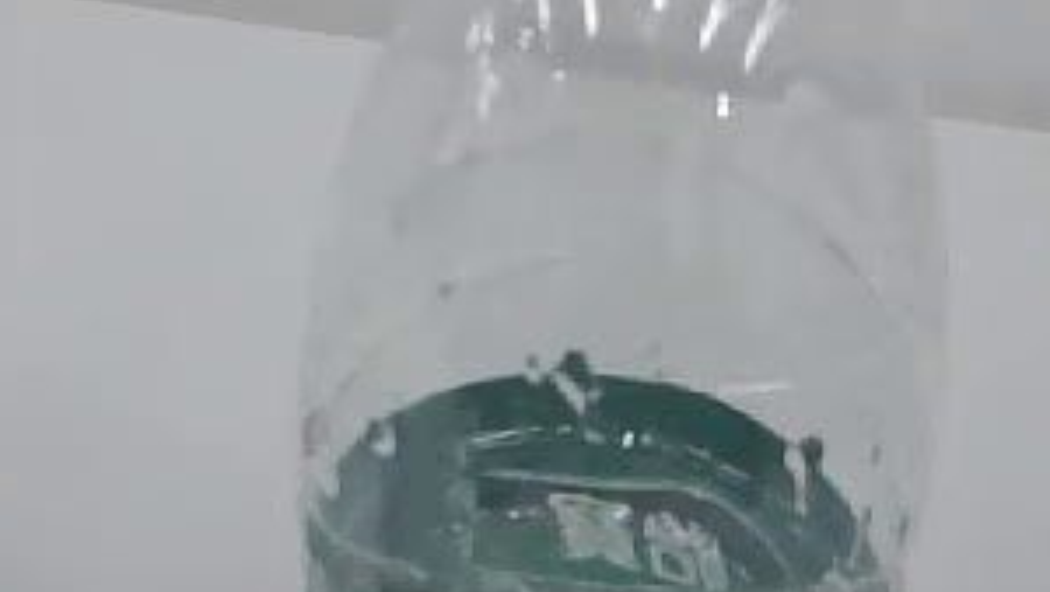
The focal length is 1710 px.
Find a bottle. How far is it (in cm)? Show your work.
Position in the image: (628, 331)
Opposite edges: (306, 394), (929, 394)
Span in the image = 929 - 306 = 623 px
True span ≈ 11.7 cm
Depth = focal length · true span / span in the image = 1710 · 11.7 / 623 = 32.1 cm
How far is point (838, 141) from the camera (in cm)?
39.9
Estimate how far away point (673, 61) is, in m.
0.429
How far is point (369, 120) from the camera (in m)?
0.393
